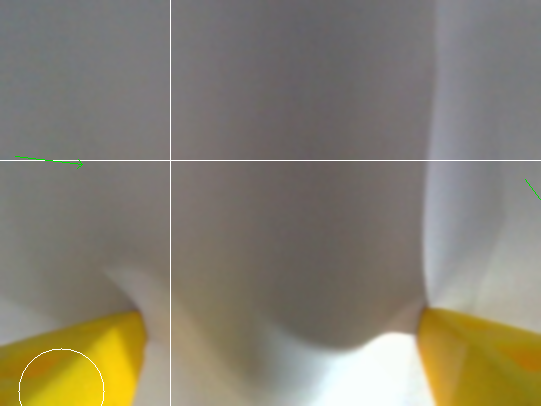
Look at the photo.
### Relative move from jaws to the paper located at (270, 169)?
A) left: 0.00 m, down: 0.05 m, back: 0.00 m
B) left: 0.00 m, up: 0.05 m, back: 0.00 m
B)

